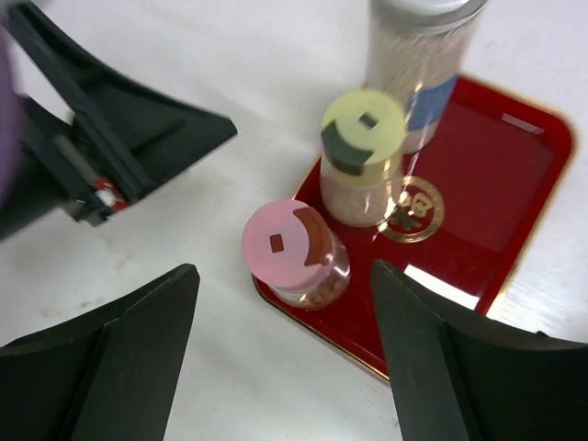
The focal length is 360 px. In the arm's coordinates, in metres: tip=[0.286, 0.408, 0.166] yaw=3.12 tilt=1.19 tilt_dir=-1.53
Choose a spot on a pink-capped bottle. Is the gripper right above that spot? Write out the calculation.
Pink-capped bottle: at (290, 248)
Going straight down, the gripper lands at: (296, 282)
Gap right in the picture ≈ -0.002 m
Gap up in the picture ≈ 0.017 m
Picture right, in the arm's axes = (cos(yaw), sin(yaw)) = (cos(3.12), sin(3.12)) = (-1.000, 0.022)
Picture up, in the arm's axes = (-sin(yaw), cos(yaw)) = (-0.022, -1.000)
Move = gap right × picture right + gap up × picture up = -0.002 × (-1.000, 0.022) + 0.017 × (-0.022, -1.000) = (0.002, -0.017) m
New position = tip + move = (0.286, 0.408) + (0.002, -0.017) = (0.288, 0.391) m
Distance to move = √(0.002² + (-0.017)²) = 0.017 m
Lined up (within 0.02 m)? 0.017 < 0.02, so yes
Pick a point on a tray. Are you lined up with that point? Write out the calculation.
Tray: at (480, 184)
Going straight down, the gripper lands at: (296, 282)
Gap right in the picture ≈ 0.134 m
Gap up in the picture ≈ 0.089 m
Picture right, in the arm's axes = (cos(yaw), sin(yaw)) = (cos(3.12), sin(3.12)) = (-1.000, 0.022)
Picture up, in the arm's axes = (-sin(yaw), cos(yaw)) = (-0.022, -1.000)
Move = gap right × picture right + gap up × picture up = 0.134 × (-1.000, 0.022) + 0.089 × (-0.022, -1.000) = (-0.136, -0.086) m
New position = tip + move = (0.286, 0.408) + (-0.136, -0.086) = (0.150, 0.322) m
Distance to move = √((-0.136)² + (-0.086)²) = 0.161 m
Lined up (within 0.02 m)? 0.161 ≥ 0.02, so no
